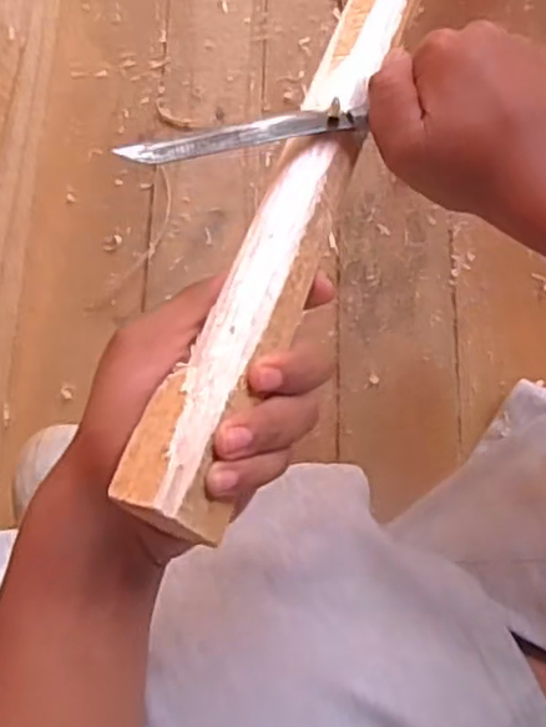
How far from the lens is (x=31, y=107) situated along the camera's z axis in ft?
2.147

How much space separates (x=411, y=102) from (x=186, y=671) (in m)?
0.277

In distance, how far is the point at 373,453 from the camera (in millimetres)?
575

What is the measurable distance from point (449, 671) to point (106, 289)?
360 mm

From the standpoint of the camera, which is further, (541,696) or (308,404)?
(541,696)

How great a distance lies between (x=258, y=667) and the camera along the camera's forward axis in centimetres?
39.9

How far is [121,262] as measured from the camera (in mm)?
624

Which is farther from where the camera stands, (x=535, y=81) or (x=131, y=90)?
(x=131, y=90)

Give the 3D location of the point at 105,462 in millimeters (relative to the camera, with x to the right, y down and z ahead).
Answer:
(-63, 35, 325)

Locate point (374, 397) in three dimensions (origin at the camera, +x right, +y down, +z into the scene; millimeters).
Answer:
(74, 22, 579)

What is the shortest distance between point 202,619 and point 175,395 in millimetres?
144

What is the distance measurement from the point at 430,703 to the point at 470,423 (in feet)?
0.673

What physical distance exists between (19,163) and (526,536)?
1.571 feet

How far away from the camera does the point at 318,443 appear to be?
585mm

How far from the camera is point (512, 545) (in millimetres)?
427

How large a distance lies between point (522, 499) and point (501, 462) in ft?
0.103

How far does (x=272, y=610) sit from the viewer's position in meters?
0.432

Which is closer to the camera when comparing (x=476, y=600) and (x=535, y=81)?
(x=535, y=81)

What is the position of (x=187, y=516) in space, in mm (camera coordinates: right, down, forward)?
(-30, 54, 313)

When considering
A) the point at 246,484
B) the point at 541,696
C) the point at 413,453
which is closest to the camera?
the point at 246,484

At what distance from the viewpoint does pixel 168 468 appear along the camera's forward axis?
308mm

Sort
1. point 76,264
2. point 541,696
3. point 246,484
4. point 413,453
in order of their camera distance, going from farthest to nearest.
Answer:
point 76,264 → point 413,453 → point 541,696 → point 246,484

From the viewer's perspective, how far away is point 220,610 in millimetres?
426
